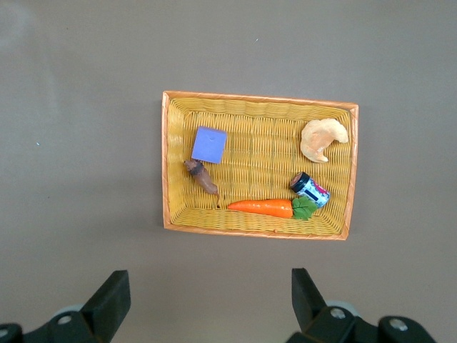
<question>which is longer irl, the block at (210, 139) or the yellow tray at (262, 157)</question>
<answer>The yellow tray</answer>
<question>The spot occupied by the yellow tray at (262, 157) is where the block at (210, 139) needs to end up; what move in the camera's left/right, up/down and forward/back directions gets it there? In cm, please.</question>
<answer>Right by 11.2 centimeters, down by 3.2 centimeters, forward by 6.5 centimeters</answer>
